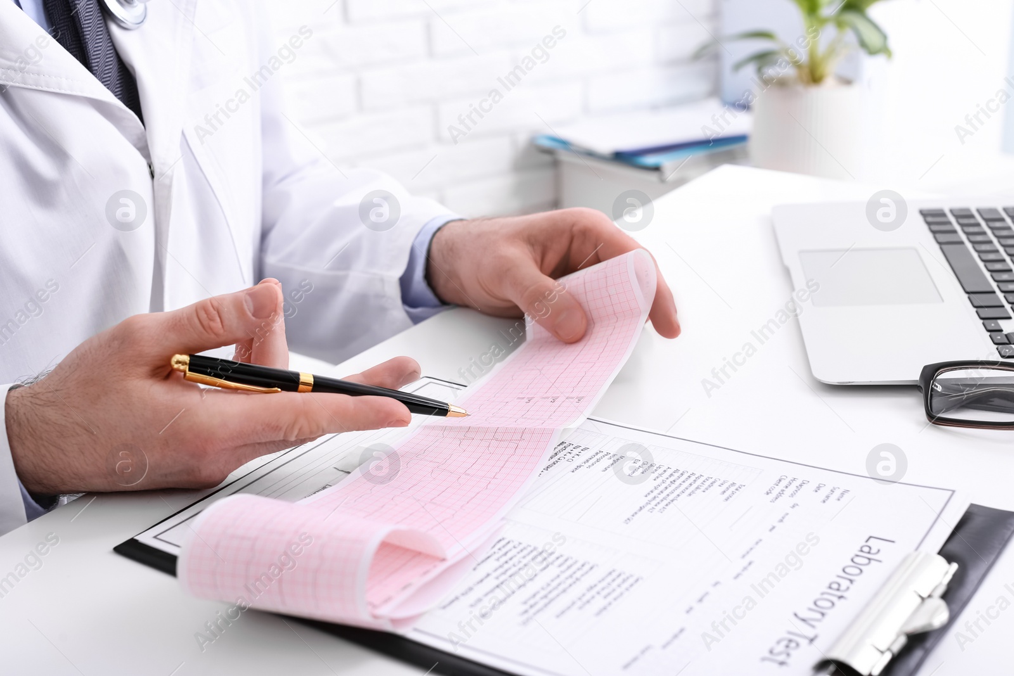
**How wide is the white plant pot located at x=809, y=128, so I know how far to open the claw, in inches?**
about 4.7 inches

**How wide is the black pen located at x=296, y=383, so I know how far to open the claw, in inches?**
about 0.4 inches

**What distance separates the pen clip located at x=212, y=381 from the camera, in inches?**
about 24.9 inches

